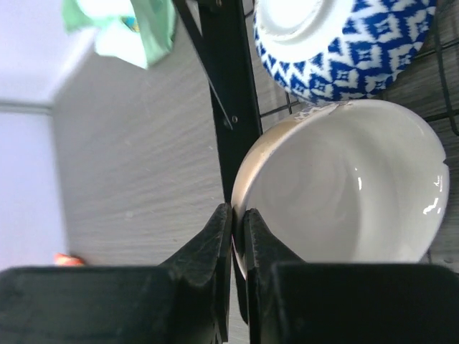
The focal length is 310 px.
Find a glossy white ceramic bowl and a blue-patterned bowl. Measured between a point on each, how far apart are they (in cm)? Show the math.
Glossy white ceramic bowl: pixel (343, 177), depth: about 17.3 cm
Blue-patterned bowl: pixel (338, 46), depth: about 16.6 cm
Offset across the image: about 7.1 cm
Depth offset = 17.3 - 16.6 = 0.7 cm
Distance = sqrt(offset across the image^2 + depth offset^2) = sqrt(7.1^2 + 0.7^2) = 7.1 cm
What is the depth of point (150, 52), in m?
0.390
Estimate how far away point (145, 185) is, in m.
0.474
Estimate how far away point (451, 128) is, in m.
0.189
